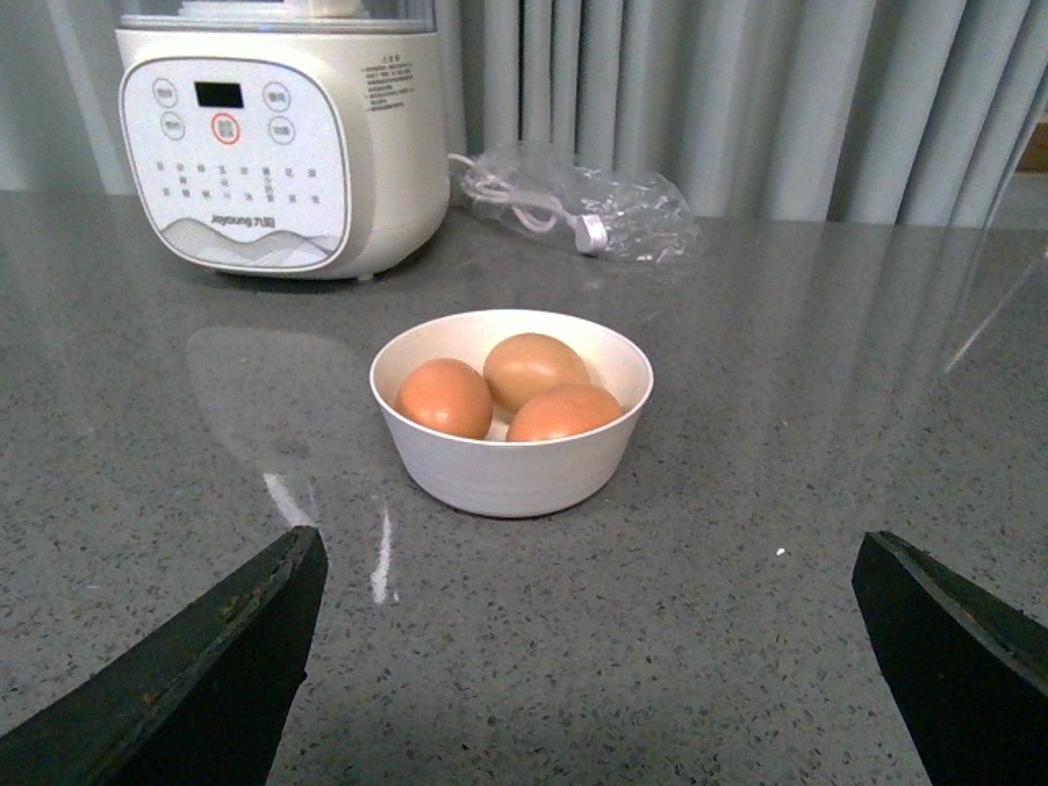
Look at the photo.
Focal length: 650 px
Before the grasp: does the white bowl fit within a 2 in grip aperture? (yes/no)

No.

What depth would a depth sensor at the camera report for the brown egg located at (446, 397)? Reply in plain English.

The distance from the camera to the brown egg located at (446, 397) is 11 in.

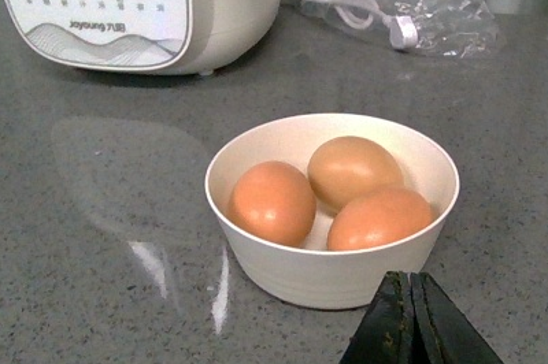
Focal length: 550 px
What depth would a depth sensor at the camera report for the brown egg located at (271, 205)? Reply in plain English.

The distance from the camera to the brown egg located at (271, 205) is 10 in.

